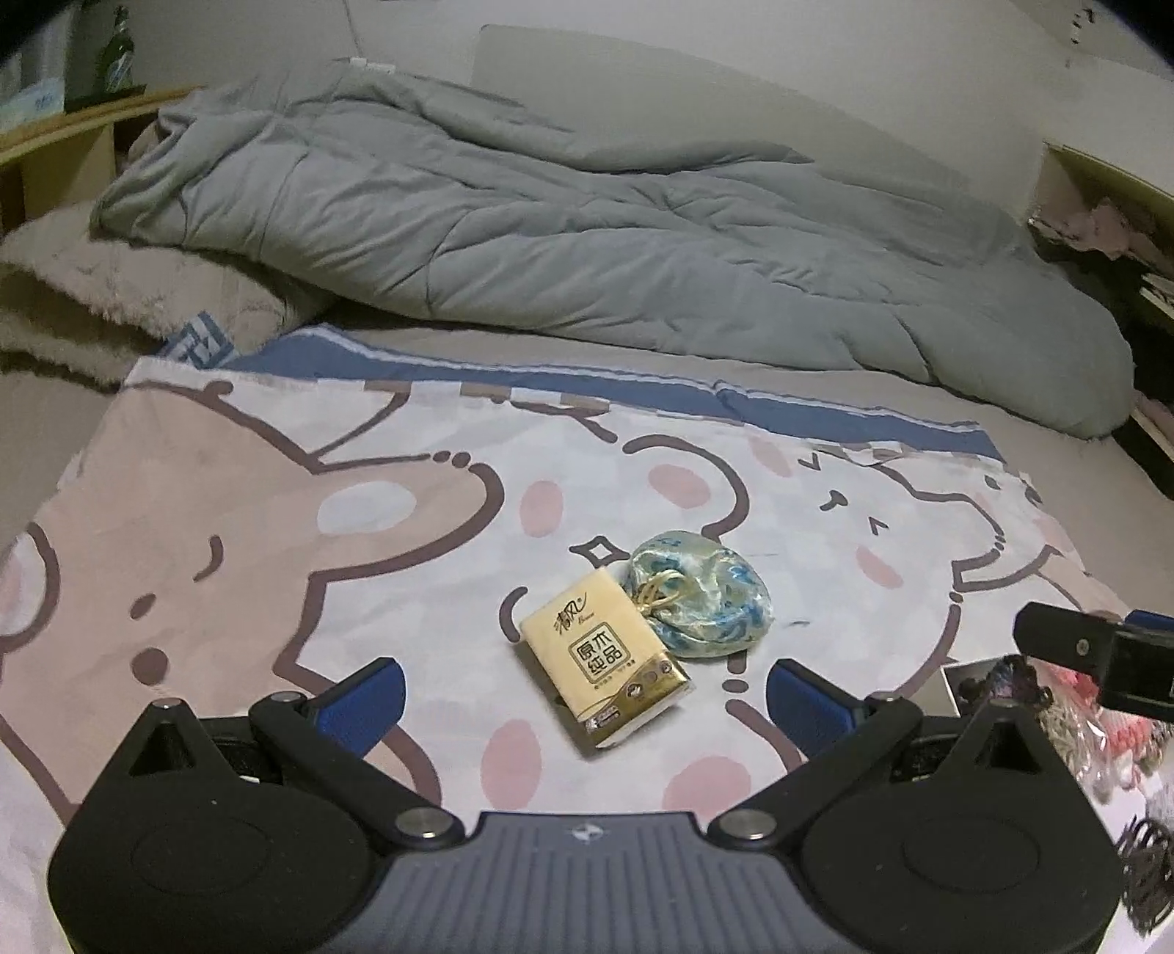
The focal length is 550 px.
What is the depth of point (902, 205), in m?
0.782
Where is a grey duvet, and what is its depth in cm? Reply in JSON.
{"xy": [413, 197], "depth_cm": 50.4}
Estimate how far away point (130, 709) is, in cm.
20.7
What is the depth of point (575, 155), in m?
0.713
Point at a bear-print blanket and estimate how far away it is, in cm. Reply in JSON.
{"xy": [242, 538], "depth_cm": 30.7}
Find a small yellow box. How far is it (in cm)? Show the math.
Pixel: (601, 654)
Opposite edges: (559, 594), (647, 721)
Span in pixels = √((647 − 559)² + (721 − 594)²) = 155 px
Actual span ≈ 7.7 cm
Distance from the camera = focal length × actual span ÷ span in pixels = 550 × 7.7 ÷ 155 = 27.3 cm
